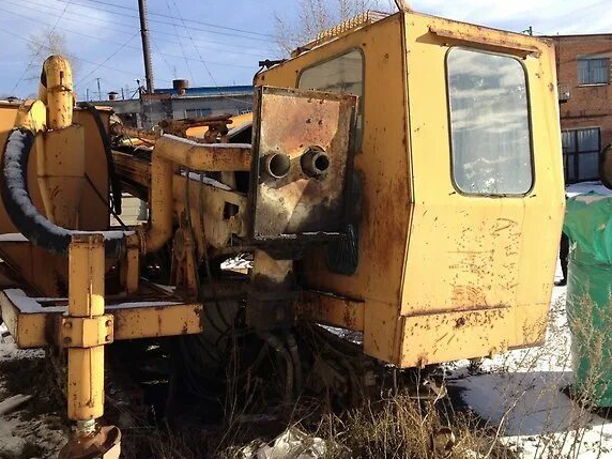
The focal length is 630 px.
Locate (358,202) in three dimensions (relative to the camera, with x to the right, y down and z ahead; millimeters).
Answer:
(269, -136, 3177)

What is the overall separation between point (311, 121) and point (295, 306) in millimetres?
1136

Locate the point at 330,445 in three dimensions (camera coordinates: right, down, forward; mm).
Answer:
(124, 1115, 3222)

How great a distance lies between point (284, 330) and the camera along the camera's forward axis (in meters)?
3.60

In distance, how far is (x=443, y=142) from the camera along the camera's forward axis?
9.76 feet

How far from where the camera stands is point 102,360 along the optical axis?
2.97 metres

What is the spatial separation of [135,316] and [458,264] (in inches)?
65.8

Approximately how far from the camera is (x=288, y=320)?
3436 millimetres

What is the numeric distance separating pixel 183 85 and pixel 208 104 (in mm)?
2100

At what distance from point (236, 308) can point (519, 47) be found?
2.30 metres

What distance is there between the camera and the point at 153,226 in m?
3.77

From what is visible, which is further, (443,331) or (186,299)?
(186,299)

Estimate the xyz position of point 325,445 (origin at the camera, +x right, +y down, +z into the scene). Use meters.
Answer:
(0.10, 1.13, 3.27)

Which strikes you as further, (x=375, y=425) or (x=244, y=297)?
(x=244, y=297)

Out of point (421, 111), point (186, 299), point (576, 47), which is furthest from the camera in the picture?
point (576, 47)

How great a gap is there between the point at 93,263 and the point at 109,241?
55 cm

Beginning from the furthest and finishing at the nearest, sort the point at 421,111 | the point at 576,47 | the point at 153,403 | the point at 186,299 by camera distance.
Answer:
the point at 576,47, the point at 153,403, the point at 186,299, the point at 421,111

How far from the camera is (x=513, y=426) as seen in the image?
4.02 m

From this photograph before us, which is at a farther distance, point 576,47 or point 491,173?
point 576,47

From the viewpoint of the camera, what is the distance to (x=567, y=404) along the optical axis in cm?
443

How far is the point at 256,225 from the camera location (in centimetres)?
282

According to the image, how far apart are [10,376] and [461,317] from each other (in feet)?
13.5

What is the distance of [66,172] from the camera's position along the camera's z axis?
434 centimetres
